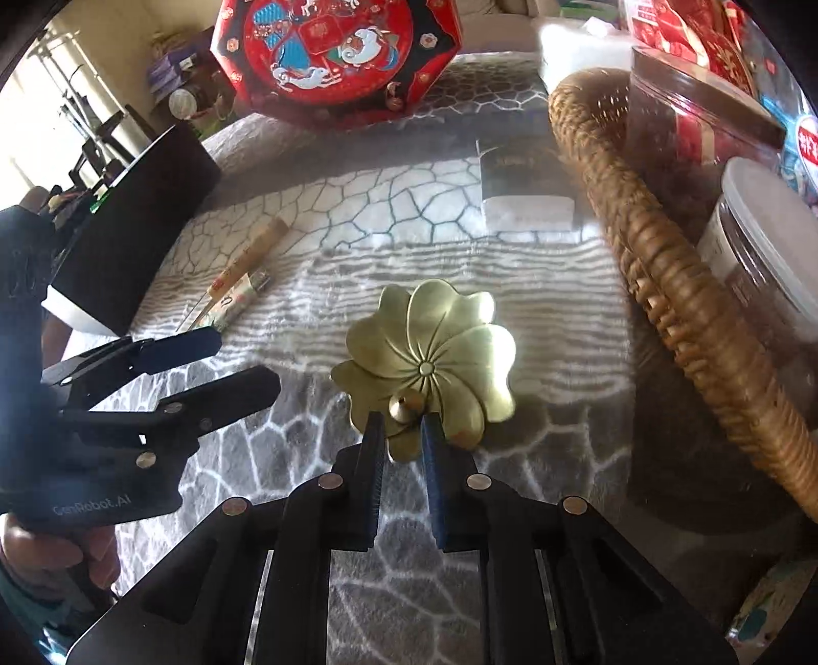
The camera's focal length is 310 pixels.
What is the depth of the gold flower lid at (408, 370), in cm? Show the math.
Real size ≈ 8.3 cm
Endpoints: (338, 384), (515, 351)
Size in pixels = √((515 - 338)² + (384 - 351)²) = 180 px
Depth = focal length × real size / size in pixels = 310 × 8.3 / 180 = 14.3 cm
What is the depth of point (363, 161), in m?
0.26
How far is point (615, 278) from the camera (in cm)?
13.6
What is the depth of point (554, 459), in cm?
11.1
